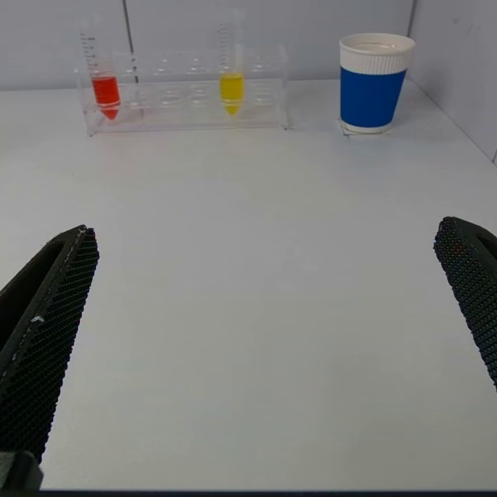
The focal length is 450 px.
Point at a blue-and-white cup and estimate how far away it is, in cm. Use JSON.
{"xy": [374, 52], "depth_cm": 44.6}
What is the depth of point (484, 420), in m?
0.23
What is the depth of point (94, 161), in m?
0.48
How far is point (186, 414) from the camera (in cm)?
24.1
